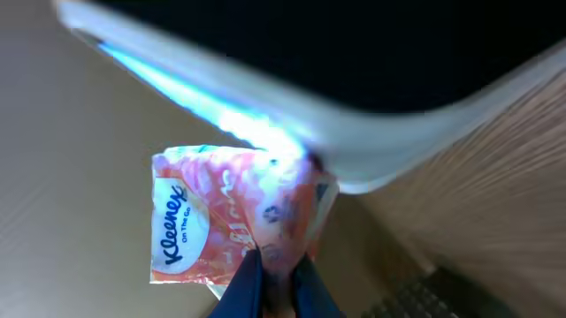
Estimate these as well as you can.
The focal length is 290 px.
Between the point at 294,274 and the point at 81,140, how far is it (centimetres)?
Somewhere around 50.0 centimetres.
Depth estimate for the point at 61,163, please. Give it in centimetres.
Approximately 45.3 centimetres.
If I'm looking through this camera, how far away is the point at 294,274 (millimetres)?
Depth: 78 millimetres.
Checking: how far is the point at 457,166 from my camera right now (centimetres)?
17.6 centimetres.
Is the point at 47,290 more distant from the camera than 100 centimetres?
Nope
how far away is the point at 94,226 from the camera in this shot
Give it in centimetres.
It's about 48.0 centimetres away.
